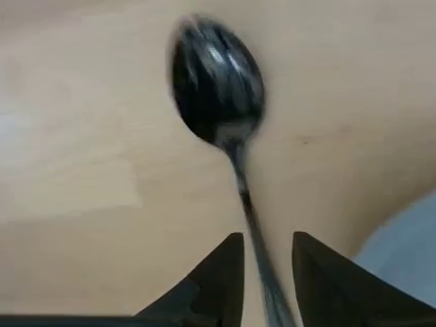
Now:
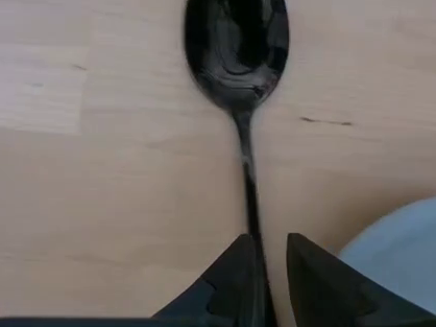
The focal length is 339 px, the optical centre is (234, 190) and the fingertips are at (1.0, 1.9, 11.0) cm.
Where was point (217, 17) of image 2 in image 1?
[195, 84]
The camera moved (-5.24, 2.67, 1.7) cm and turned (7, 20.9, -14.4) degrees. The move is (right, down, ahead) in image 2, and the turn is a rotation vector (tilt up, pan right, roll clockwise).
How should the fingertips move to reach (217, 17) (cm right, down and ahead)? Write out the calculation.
Match in image 1: (195, 84)
Lens distortion: small
Corrected for the turn = (195, 84) rotated by (-7, -20.9, 14.4) degrees = (89, 97)
Shift in x = 89 - 217 = -128 px
Pixels from centre = 89 - 234 = -145 px
Depth = (focal length * move right - pixels from centre * move ahead) / shift = (339 * (-5.24) - (-145) * 1.7) / (-128) = (-1776.36 - (-246.5)) / (-128) = -1529.86 / (-128) = 12.0 cm
Right of the camera = (x - centre x) * depth / focal length = (217 - 234) * 12.0 / 339 = -0.6 cm
Down from the camera = (y - centre y) * depth / focal length = (17 - 190) * 12.0 / 339 = -6.1 cm
Offset = (right, down, depth) - fingertips = (-0.6, -6.1, 12.0) - (1.0, 1.9, 11.0) = (-1.6, -8.0, 1.0) cm
Would closing now pinch that exact spot? no
